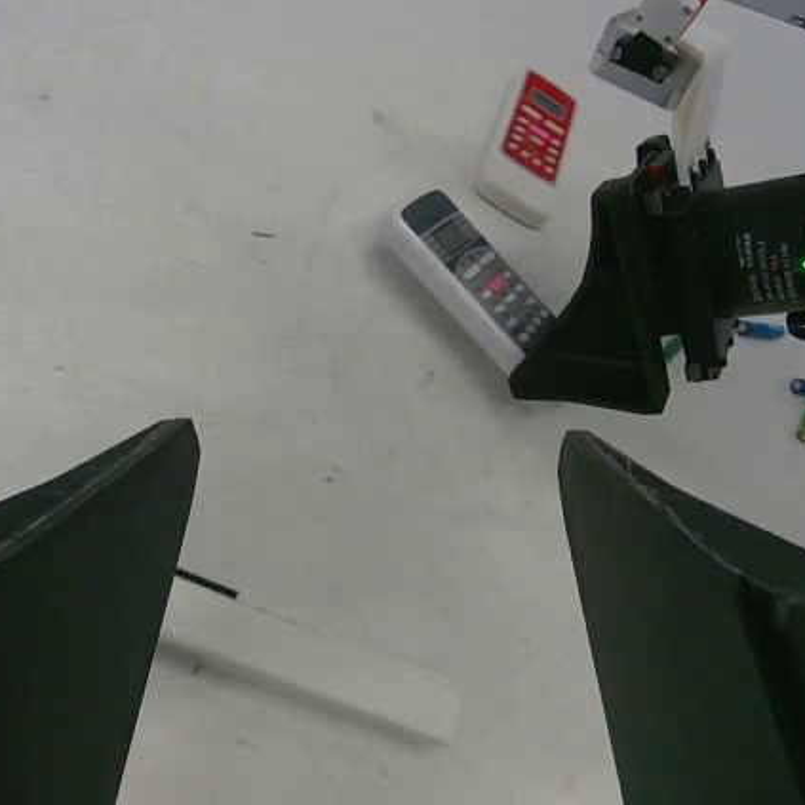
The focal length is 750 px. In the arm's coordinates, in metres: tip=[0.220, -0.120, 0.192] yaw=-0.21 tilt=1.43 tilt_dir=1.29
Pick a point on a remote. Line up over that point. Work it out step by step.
Remote: at (471, 278)
Where the gripper would land: (190, 593)
Offset right in the picture: about 0.112 m
Offset up in the picture: about 0.165 m
Picture right, in the arm's axes = (cos(yaw), sin(yaw)) = (cos(-0.21), sin(-0.21)) = (0.978, -0.208)
Picture up, in the arm's axes = (-sin(yaw), cos(yaw)) = (0.208, 0.978)
Move = offset right * picture right + offset up * picture up = 0.112 * (0.978, -0.208) + 0.165 * (0.208, 0.978) = (0.144, 0.138) m
Goal = tip + move = (0.220, -0.120) + (0.144, 0.138) = (0.364, 0.018) m
Distance to move = sqrt(0.144^2 + 0.138^2) = 0.199 m
Lined up before the move (within 0.02 m)? 0.199 >= 0.02, so no
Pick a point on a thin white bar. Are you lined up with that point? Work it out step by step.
Thin white bar: at (309, 672)
Where the gripper would land: (190, 593)
Offset right in the picture: about 0.049 m
Offset up in the picture: about -0.022 m
Picture right, in the arm's axes = (cos(yaw), sin(yaw)) = (cos(-0.21), sin(-0.21)) = (0.978, -0.208)
Picture up, in the arm's axes = (-sin(yaw), cos(yaw)) = (0.208, 0.978)
Move = offset right * picture right + offset up * picture up = 0.049 * (0.978, -0.208) + (-0.022) * (0.208, 0.978) = (0.043, -0.032) m
Goal = tip + move = (0.220, -0.120) + (0.043, -0.032) = (0.263, -0.152) m
Distance to move = sqrt(0.043^2 + (-0.032)^2) = 0.054 m
Lined up (within 0.02 m)? 0.054 >= 0.02, so no
